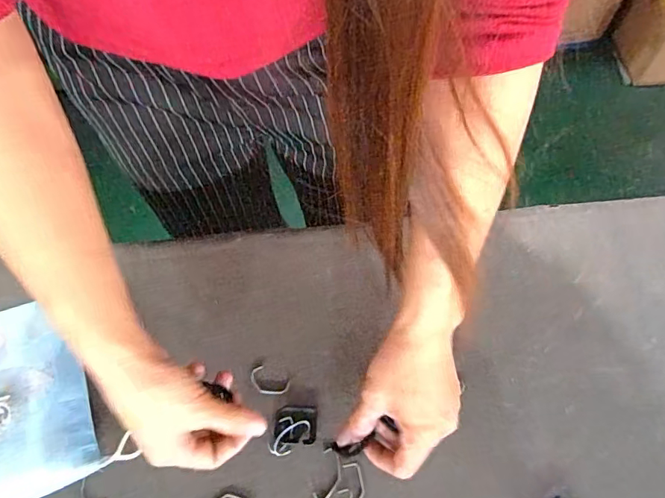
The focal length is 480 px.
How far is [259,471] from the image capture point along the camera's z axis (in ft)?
1.256

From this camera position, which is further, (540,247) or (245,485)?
(540,247)

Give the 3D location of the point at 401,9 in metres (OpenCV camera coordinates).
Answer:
(0.036, -0.126, 0.260)

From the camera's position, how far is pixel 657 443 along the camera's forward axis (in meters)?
0.392

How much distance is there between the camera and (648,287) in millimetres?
449

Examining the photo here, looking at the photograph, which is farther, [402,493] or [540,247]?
[540,247]

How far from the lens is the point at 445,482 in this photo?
1.242 feet

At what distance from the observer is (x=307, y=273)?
0.462m

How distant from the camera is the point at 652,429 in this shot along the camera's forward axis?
0.397 meters

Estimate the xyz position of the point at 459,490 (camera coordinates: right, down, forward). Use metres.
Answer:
(0.101, 0.192, 0.375)

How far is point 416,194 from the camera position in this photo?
0.290 m

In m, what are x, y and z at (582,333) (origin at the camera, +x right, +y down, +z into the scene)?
(0.224, 0.076, 0.430)

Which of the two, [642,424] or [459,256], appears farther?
[642,424]

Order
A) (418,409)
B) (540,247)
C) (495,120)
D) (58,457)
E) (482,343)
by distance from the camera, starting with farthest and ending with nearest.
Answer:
(540,247), (482,343), (58,457), (418,409), (495,120)

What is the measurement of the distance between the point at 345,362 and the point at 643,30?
1.370 m

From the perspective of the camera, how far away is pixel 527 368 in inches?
16.40

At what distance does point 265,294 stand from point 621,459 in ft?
1.089

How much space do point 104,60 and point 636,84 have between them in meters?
1.415

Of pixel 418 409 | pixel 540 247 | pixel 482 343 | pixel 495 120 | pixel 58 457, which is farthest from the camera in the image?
pixel 540 247

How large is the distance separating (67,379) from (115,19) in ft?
0.915

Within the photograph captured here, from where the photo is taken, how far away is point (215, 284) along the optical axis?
0.456 metres

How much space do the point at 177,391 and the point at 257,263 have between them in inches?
7.03

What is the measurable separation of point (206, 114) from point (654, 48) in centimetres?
131.5
